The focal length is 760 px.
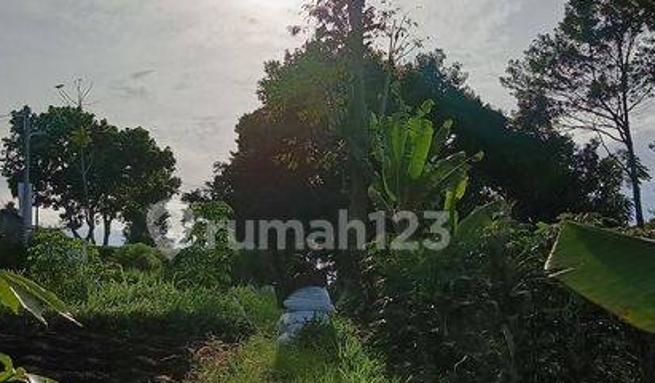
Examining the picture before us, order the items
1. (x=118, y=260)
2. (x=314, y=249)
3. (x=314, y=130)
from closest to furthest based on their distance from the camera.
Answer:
1. (x=118, y=260)
2. (x=314, y=130)
3. (x=314, y=249)

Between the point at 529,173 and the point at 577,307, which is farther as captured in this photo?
the point at 529,173

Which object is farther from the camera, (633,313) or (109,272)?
(109,272)

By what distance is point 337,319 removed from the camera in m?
10.7

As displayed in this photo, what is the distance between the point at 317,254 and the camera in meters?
28.2

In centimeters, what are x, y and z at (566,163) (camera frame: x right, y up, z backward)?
(813, 93, -2642)

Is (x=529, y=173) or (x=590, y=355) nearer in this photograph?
(x=590, y=355)

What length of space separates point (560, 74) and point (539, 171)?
3251 mm

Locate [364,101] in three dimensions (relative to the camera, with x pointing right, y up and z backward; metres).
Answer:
(0.85, 2.10, -18.03)

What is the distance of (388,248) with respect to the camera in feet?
33.9

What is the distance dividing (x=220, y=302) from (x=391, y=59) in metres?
10.4

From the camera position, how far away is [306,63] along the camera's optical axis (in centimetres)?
2030

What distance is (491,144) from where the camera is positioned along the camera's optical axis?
26493 millimetres

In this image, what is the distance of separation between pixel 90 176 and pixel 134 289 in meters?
32.7

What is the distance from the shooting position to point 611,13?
81.5 ft

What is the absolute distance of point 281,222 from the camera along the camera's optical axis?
26.8 m

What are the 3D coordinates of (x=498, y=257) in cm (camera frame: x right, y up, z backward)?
(136, -53, -615)

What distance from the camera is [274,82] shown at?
73.6 feet

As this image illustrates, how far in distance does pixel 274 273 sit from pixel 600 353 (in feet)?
68.1

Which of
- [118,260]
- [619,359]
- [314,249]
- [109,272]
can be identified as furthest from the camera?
[314,249]

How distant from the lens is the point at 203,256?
12.3m

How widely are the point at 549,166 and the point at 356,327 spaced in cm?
1728

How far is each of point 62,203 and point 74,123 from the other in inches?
239
